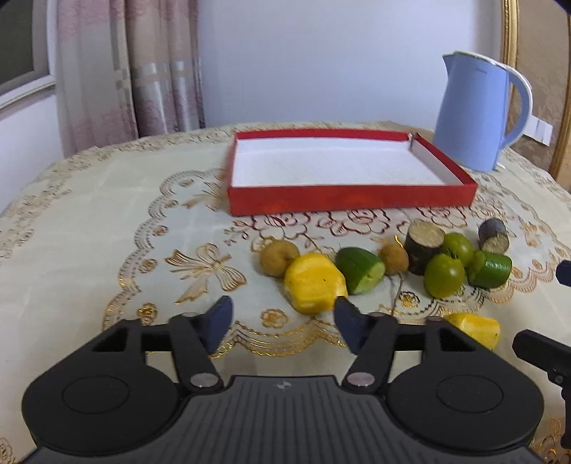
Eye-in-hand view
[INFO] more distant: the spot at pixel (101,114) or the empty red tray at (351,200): the spot at pixel (101,114)
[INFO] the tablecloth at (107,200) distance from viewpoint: 30.8 cm
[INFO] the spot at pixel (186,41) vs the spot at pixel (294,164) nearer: the spot at pixel (294,164)
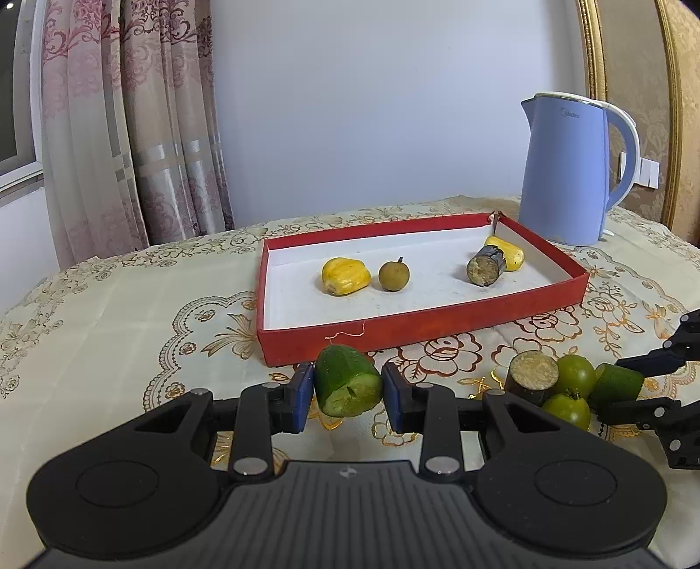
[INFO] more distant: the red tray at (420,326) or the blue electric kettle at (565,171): the blue electric kettle
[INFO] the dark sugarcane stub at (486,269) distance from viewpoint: 30.8 cm
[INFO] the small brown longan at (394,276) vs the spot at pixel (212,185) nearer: the small brown longan at (394,276)
